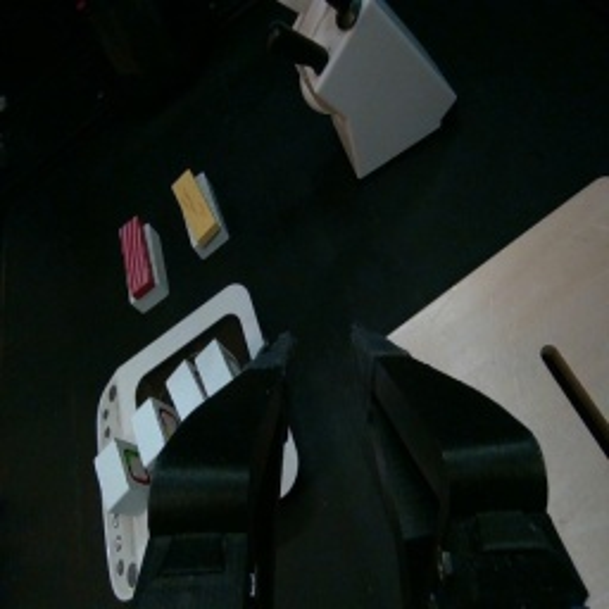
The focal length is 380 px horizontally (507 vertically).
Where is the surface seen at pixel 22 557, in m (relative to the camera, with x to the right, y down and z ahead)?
(-0.260, 0.175, 0.339)

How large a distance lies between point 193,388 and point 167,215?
0.22 metres

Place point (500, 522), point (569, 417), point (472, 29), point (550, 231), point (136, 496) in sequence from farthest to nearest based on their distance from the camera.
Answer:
point (472, 29) → point (136, 496) → point (550, 231) → point (569, 417) → point (500, 522)

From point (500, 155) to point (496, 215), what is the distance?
49 mm

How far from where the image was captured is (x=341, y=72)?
28.4cm

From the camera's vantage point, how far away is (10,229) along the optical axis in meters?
0.54

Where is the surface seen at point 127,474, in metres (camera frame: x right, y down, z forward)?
(-0.130, 0.093, 0.268)

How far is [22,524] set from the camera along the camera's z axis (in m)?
0.35

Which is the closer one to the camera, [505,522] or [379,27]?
[505,522]

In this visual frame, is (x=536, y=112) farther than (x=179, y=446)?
Yes

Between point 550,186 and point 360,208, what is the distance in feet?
0.53

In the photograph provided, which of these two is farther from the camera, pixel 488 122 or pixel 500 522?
pixel 488 122

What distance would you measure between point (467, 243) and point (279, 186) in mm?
194

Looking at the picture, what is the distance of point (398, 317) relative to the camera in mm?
310

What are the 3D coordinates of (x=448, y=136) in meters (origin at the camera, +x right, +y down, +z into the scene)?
(0.136, -0.120, 0.357)

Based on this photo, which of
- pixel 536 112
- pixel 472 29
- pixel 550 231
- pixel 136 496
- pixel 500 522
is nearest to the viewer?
pixel 500 522

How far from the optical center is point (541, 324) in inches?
7.10

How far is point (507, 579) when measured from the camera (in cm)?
6.4

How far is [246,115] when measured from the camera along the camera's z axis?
46.0 centimetres

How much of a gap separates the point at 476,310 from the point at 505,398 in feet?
0.12

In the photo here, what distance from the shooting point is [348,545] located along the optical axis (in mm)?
263

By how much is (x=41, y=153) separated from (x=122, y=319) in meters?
0.32

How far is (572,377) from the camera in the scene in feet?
0.56
